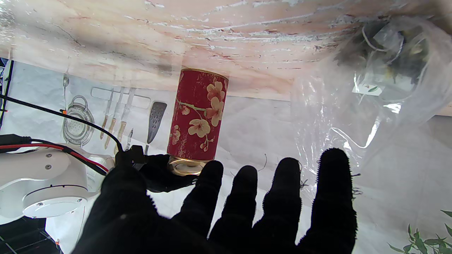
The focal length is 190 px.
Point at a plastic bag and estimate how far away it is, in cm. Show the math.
Position in the image: (374, 90)
Endpoints: (330, 55), (393, 136)
Span in pixels = sqrt((393 - 330)^2 + (136 - 55)^2) = 103 px
Physical span: about 8.5 cm
Distance = focal length * physical span / span in pixels = 190 * 8.5 / 103 = 15.7 cm
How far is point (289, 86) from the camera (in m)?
0.378
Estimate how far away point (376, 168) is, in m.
0.412
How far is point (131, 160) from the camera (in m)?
0.343
